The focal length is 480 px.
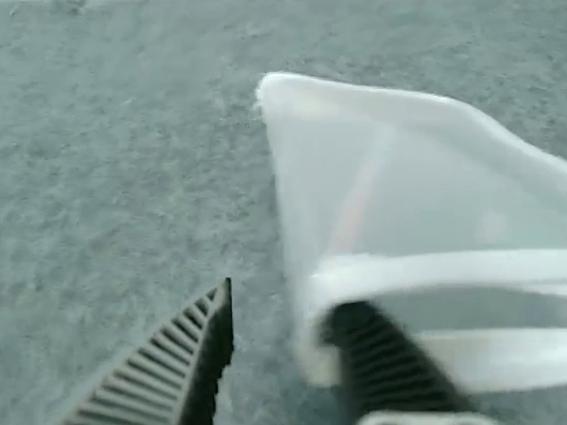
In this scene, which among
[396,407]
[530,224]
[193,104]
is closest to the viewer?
[396,407]

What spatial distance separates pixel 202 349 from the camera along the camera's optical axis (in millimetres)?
100

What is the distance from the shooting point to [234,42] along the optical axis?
345 mm

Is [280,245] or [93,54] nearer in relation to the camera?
[280,245]

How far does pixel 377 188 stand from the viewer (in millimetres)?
248

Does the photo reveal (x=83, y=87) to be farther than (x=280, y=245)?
Yes

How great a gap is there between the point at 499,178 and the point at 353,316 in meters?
0.179

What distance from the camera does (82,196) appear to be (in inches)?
10.68

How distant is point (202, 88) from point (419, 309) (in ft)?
0.673

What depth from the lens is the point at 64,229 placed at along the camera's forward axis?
10.18 inches

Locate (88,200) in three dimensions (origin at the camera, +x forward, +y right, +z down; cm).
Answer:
(26.9, -10.9, -0.7)

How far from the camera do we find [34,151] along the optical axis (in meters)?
0.292

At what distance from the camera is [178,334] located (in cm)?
10.3

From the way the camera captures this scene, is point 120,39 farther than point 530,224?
Yes

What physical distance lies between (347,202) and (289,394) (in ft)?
0.310

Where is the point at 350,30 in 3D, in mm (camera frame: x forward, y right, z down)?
(343, 47, -129)

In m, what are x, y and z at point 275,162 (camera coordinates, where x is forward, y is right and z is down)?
(0.276, -0.005, -0.029)

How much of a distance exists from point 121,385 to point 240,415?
0.121m

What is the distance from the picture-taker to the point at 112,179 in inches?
10.94

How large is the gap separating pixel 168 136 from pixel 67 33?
142 mm

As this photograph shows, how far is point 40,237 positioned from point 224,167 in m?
0.105

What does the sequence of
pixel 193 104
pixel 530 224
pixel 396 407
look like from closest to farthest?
pixel 396 407 < pixel 530 224 < pixel 193 104

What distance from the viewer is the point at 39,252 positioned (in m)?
0.250
